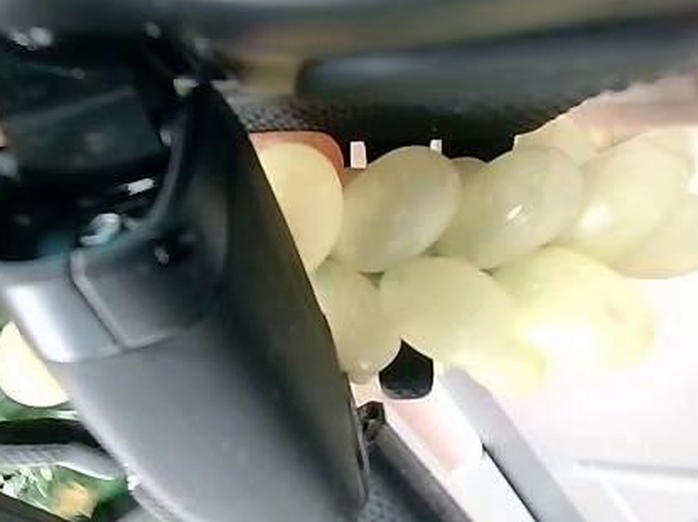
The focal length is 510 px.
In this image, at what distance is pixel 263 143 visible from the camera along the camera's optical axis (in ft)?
0.313

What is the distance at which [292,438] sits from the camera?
76 mm

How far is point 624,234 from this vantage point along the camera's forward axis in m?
0.102

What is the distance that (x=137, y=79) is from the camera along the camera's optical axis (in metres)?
0.052

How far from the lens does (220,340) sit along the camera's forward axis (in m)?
0.060

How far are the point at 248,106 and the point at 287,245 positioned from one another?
0.031 m

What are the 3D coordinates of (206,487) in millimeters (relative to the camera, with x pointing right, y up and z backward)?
(-21, -34, -74)

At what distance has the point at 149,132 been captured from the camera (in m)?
0.054

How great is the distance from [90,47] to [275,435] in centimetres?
5.4

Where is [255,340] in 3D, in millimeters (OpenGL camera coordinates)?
(-12, -10, -65)

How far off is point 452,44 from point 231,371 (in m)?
0.045

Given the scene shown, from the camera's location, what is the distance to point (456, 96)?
71mm

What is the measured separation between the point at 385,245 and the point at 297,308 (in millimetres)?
29

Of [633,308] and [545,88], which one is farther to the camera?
[633,308]

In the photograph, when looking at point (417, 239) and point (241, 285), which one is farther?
point (417, 239)

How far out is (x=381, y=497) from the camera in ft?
0.514

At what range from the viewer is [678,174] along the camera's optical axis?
0.344 feet

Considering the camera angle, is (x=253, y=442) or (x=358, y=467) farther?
(x=358, y=467)

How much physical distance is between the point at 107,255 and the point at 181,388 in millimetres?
20

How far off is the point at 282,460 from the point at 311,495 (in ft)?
0.042

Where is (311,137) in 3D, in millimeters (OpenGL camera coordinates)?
(-7, 23, -98)

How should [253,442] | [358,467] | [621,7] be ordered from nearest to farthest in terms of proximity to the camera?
[621,7], [253,442], [358,467]

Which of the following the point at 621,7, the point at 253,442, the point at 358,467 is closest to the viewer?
the point at 621,7
